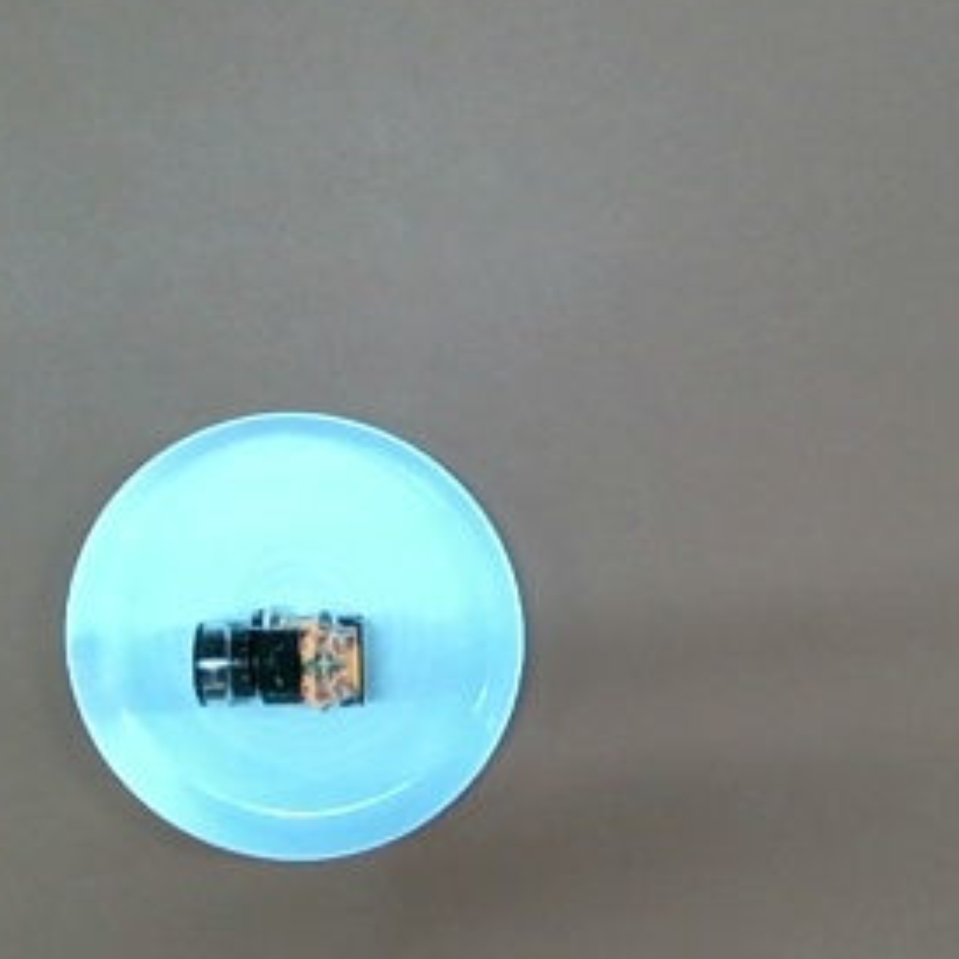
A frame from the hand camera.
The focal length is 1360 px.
[INFO] the small round white plate @ 271,512 breadth: 18 cm
[INFO] the small round white plate @ 271,512 depth (from camera): 55 cm
